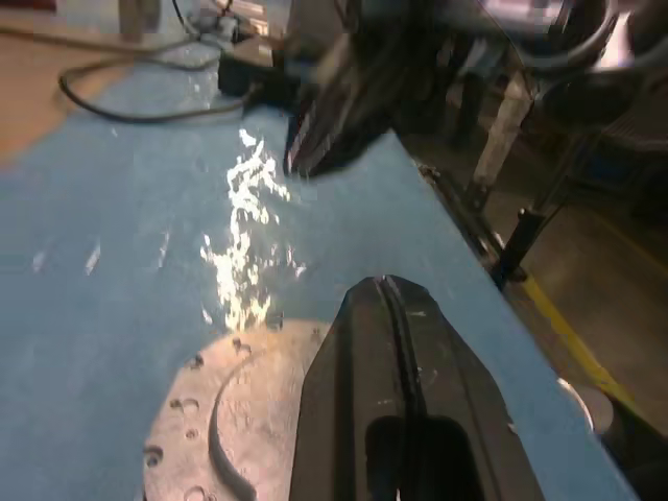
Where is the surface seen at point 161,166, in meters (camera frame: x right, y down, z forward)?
(-0.137, -0.070, 0.324)

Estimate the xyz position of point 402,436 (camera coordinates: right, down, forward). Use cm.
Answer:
(1.0, 2.7, 6.1)

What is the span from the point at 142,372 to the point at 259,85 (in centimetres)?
41.5

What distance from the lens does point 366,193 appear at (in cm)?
37.3

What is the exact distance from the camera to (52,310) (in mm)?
192

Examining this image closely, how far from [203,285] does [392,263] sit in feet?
0.424

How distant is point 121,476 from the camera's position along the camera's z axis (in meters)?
0.142

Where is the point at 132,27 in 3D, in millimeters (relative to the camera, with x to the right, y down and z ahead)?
(-297, -336, 597)

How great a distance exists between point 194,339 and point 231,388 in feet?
0.208

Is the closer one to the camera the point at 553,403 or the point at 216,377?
the point at 216,377

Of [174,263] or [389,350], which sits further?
[174,263]

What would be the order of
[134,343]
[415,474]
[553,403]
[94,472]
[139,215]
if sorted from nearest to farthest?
[415,474] → [94,472] → [134,343] → [553,403] → [139,215]

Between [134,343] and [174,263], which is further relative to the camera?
[174,263]

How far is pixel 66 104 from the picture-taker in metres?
0.372

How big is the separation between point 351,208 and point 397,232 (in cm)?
4.4

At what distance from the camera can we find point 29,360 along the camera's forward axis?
168 mm

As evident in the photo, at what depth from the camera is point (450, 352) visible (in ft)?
0.229

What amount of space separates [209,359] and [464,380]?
11.4cm

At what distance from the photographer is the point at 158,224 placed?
264mm

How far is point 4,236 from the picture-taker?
0.719 ft

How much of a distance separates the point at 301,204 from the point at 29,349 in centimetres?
20.4

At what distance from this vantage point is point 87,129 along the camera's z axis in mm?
343

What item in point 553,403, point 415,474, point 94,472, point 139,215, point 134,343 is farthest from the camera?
point 139,215
